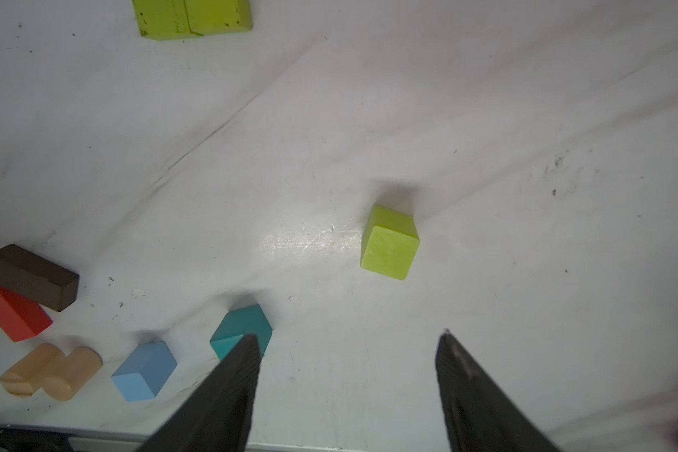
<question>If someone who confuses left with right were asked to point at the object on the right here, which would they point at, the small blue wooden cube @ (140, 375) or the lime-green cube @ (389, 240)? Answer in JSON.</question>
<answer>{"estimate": "the small blue wooden cube"}</answer>
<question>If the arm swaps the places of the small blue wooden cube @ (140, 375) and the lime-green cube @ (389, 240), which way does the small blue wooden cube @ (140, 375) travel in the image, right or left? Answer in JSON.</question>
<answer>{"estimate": "right"}</answer>
